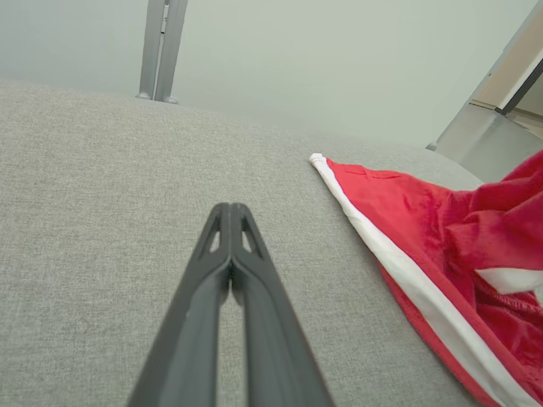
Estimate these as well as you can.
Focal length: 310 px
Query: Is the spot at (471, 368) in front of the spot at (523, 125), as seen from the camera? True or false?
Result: True.
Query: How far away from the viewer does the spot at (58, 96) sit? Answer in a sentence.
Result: Judging by eye, the spot at (58, 96) is 32.9 cm from the camera.
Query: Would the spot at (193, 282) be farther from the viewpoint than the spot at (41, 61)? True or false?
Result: False.
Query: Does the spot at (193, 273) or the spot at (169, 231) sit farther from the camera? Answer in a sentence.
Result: Of the spot at (193, 273) and the spot at (169, 231), the more distant from the viewpoint is the spot at (169, 231).
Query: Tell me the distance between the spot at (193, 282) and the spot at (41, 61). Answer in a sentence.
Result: In the real scene, the spot at (193, 282) and the spot at (41, 61) are separated by 75.0 cm, point to point.
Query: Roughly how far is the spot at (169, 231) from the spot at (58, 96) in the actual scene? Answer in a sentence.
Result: The Euclidean distance from the spot at (169, 231) to the spot at (58, 96) measures 25.2 cm.
